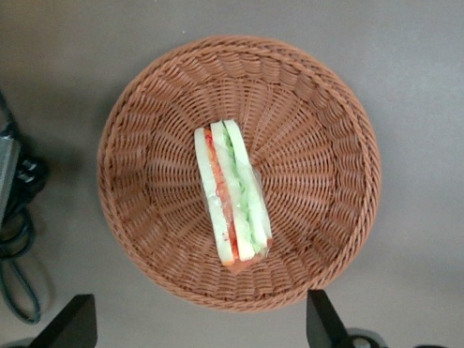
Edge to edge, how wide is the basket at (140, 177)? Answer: It's about 0.288 m across.
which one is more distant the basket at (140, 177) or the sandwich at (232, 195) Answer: Farther: the basket
